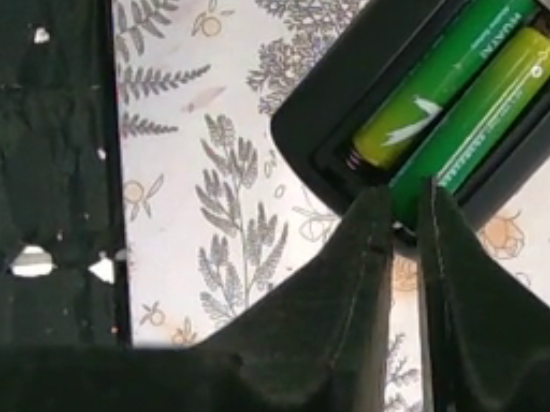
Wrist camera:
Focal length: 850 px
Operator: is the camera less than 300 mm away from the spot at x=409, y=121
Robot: yes
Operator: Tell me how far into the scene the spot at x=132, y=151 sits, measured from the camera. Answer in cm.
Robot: around 34.8 cm
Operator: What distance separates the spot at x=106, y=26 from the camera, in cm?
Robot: around 34.4 cm
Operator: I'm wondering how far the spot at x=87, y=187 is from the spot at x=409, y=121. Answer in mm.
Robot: around 226 mm
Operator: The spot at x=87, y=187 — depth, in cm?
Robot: around 35.5 cm
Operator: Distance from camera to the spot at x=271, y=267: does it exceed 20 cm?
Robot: yes
